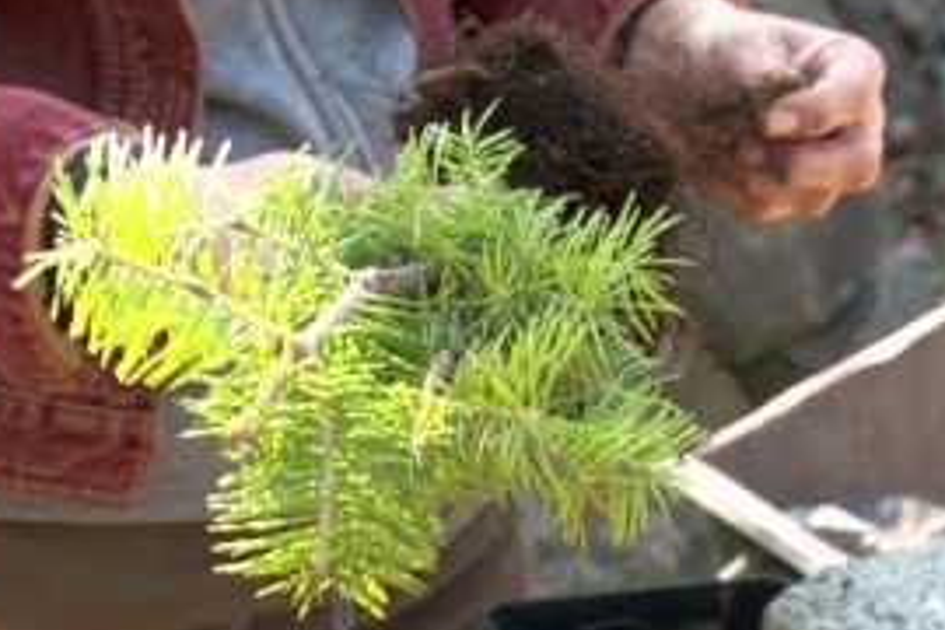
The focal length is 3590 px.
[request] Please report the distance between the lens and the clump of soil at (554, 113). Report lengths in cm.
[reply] about 158 cm
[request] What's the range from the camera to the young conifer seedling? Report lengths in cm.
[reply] about 136 cm
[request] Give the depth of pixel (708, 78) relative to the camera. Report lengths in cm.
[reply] about 176 cm
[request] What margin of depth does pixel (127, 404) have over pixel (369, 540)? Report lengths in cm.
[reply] about 35 cm
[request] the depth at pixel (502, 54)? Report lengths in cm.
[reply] about 160 cm
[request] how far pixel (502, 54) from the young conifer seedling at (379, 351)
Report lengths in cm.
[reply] about 28 cm
